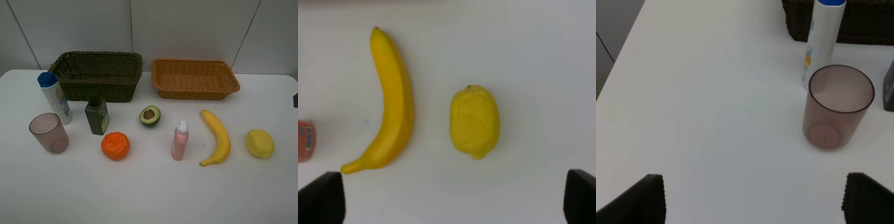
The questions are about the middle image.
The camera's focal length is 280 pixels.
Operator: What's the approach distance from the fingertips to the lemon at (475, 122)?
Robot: 0.181 meters.
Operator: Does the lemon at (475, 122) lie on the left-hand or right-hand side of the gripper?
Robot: Right.
